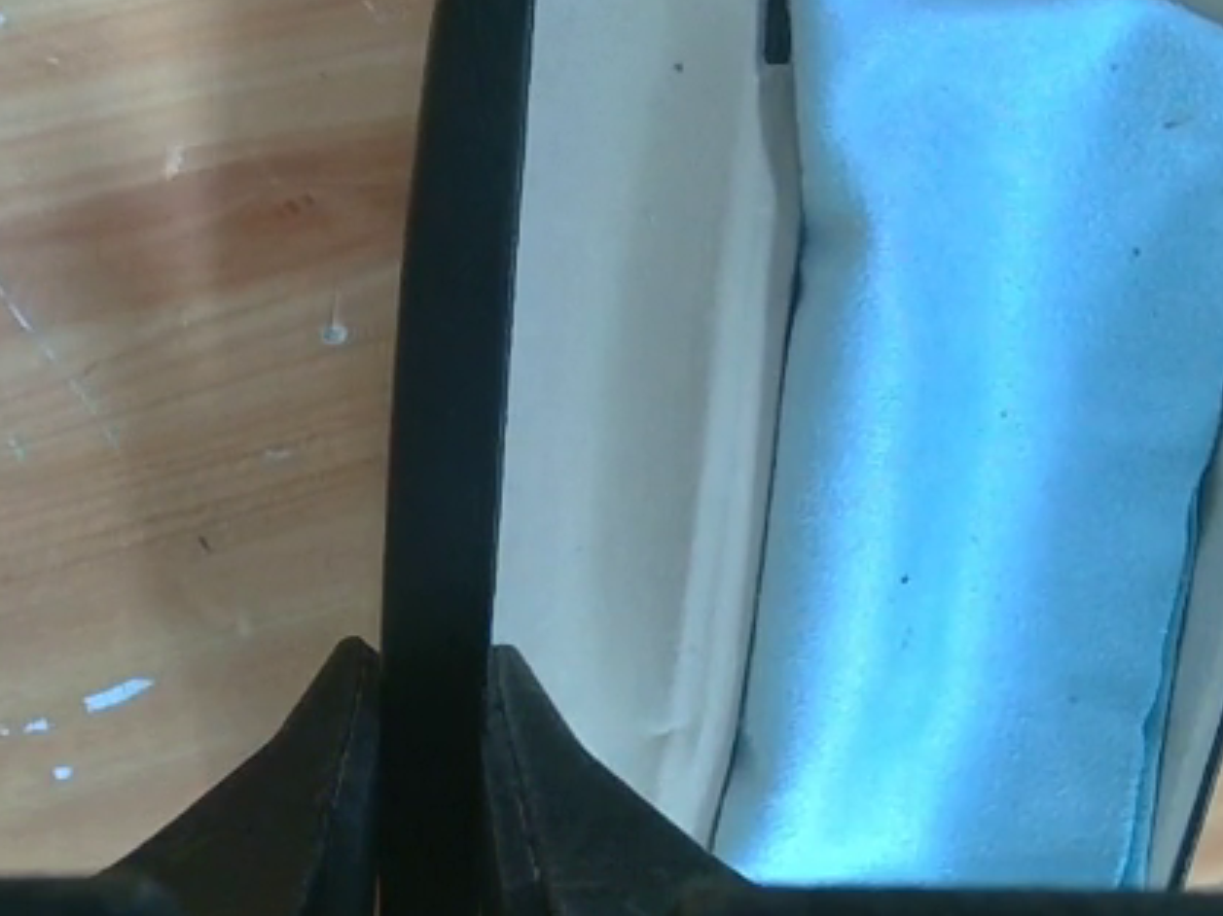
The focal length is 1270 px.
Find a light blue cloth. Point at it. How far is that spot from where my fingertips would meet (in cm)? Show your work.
Where the fingertips would meet: at (439, 666), depth ≈ 14.9 cm
Light blue cloth: at (1055, 132), depth ≈ 13.3 cm
Ahead = object depth - fingertip depth = 13.3 - 14.9 = -1.6 cm
Right of the fingertips ≈ 6.5 cm
Down from the fingertips ≈ -5.8 cm
Straight-line distance = √(ahead² + right² + down²) = √((-1.6)² + 6.5² + (-5.8)²) = 8.9 cm
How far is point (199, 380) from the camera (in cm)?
15.1
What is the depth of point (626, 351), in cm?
14.7
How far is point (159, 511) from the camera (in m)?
0.155
